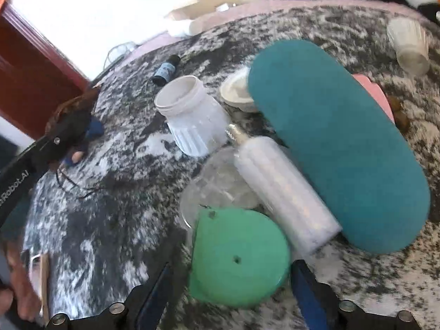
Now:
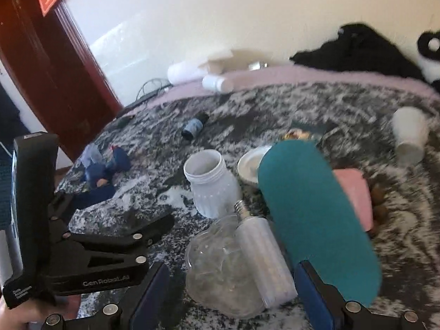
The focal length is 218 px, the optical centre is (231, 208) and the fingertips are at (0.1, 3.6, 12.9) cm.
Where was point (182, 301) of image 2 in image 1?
[182, 264]
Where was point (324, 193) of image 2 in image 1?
[340, 90]
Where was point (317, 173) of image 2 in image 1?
[326, 68]
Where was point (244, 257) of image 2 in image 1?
[254, 194]
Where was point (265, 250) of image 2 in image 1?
[280, 176]
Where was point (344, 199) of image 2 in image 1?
[367, 94]
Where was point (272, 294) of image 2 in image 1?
[306, 233]
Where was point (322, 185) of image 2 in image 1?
[335, 82]
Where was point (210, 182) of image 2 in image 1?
[188, 108]
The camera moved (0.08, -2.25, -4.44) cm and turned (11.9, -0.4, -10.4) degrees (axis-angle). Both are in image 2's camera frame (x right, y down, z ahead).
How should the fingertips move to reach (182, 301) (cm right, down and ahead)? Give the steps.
Match in image 1: (182, 264)
Lens distortion: too large to triangulate
Depth ~ 19.6 cm
Right of the camera ~ -4.9 cm
Down from the camera ~ 9.0 cm
Offset = (right, down, depth) - fingertips = (-4.9, 9.0, 19.6) - (0.1, 3.6, 12.9) = (-5.0, 5.4, 6.7) cm
Is that point where the fingertips would close? no
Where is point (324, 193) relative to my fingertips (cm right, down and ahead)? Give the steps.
Match in image 1: (340, 90)
Lens distortion: too large to triangulate
Depth ~ 14.7 cm
Right of the camera ~ 6.7 cm
Down from the camera ~ -1.1 cm
Offset = (right, down, depth) - fingertips = (6.7, -1.1, 14.7) - (0.1, 3.6, 12.9) = (6.6, -4.7, 1.8) cm
Is that point where the fingertips would close? no
